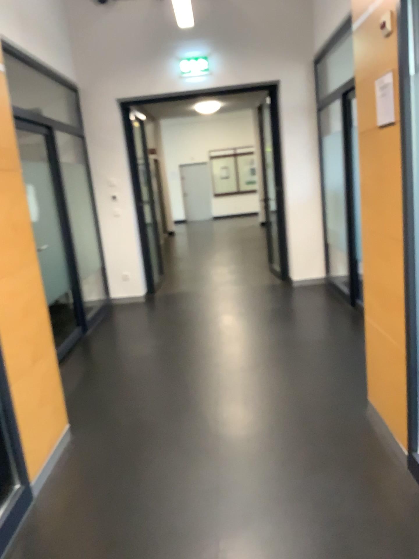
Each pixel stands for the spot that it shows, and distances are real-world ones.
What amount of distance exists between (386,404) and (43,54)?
13.5 feet

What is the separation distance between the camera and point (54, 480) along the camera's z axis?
7.92 feet

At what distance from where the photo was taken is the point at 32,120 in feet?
13.3

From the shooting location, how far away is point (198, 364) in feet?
12.2

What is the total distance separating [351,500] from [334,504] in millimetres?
83

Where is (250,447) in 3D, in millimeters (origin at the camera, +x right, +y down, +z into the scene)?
(217, 906, 2521)

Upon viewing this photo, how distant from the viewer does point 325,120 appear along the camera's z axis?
484 centimetres

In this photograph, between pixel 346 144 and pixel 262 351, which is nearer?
pixel 262 351

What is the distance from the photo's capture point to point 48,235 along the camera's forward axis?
14.4 feet

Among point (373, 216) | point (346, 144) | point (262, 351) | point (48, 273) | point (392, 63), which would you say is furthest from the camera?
point (48, 273)

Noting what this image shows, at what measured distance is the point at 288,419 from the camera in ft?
9.09

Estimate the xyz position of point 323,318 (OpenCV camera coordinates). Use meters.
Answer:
(1.06, 0.39, 4.45)

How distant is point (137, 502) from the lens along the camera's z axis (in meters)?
2.19

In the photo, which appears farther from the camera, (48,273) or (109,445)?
(48,273)

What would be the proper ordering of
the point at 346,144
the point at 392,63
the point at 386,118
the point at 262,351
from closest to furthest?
1. the point at 392,63
2. the point at 386,118
3. the point at 262,351
4. the point at 346,144

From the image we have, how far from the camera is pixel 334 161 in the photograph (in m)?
4.69

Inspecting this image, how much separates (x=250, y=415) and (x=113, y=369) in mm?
1410

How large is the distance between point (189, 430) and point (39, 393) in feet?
2.87

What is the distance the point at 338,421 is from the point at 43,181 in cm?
324

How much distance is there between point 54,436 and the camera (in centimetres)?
263

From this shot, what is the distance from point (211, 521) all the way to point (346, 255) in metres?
3.25

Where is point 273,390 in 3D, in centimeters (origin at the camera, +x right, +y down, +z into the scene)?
(42, 75, 315)
